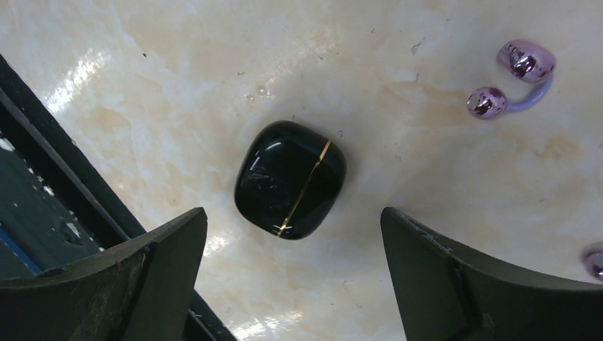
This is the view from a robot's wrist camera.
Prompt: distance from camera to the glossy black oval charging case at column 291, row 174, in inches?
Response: 5.2

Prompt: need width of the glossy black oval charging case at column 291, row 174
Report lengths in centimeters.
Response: 4.4

